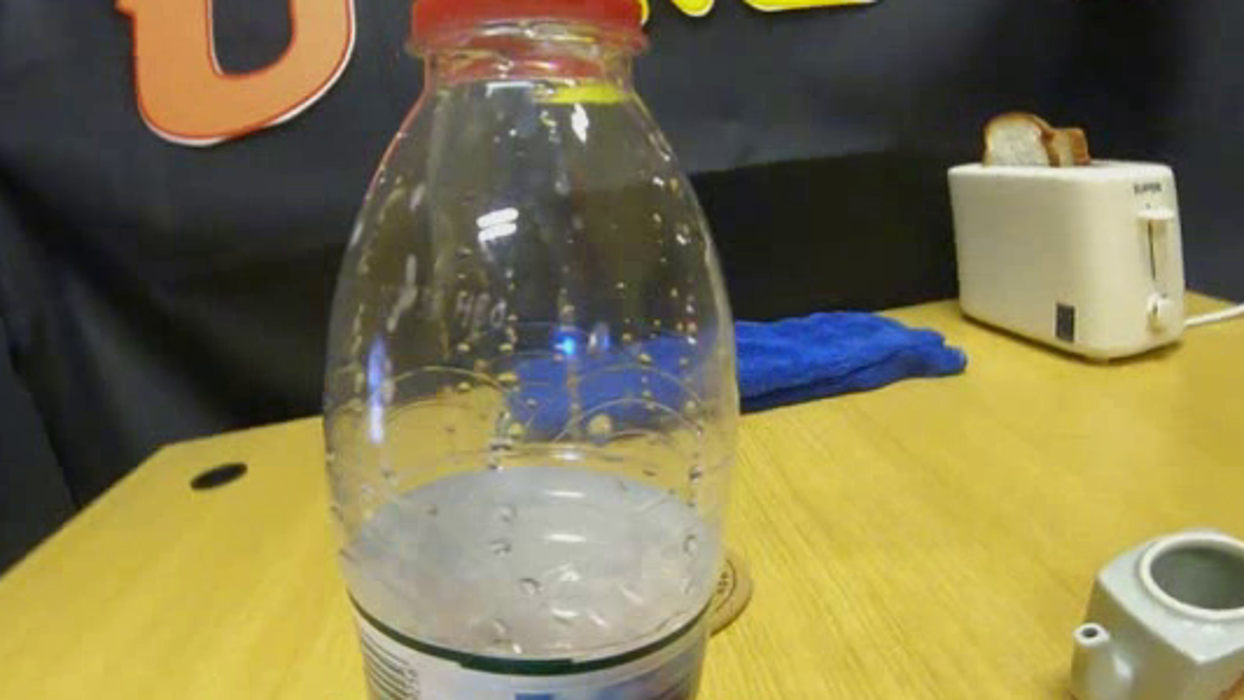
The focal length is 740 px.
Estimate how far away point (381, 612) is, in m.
0.102
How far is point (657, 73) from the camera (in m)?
0.585
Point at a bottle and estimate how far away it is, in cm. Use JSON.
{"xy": [533, 325], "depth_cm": 8.7}
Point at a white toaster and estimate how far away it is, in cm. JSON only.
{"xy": [1063, 227], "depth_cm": 42.5}
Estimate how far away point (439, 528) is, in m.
0.094
